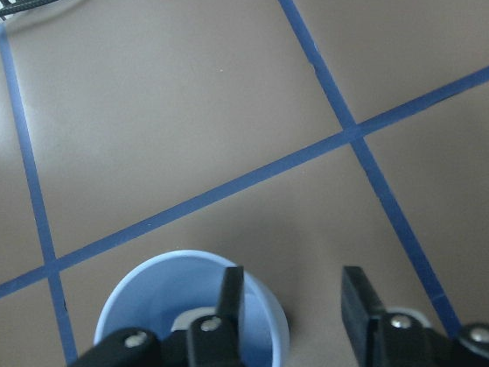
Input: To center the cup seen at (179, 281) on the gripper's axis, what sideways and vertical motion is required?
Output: Left 0.060 meters / down 0.024 meters
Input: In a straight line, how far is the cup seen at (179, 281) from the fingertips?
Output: Approximately 0.088 meters
